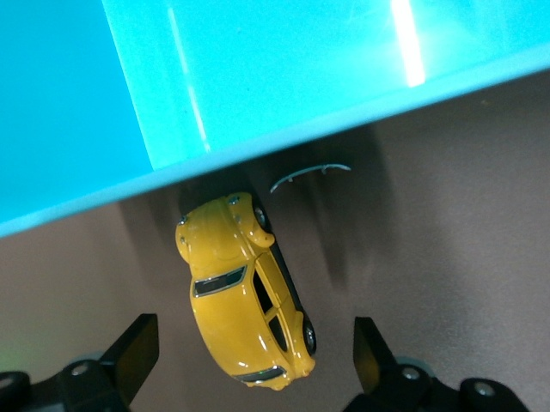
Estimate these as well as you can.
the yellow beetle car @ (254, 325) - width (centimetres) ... 5.1
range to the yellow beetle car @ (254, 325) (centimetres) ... 15.4
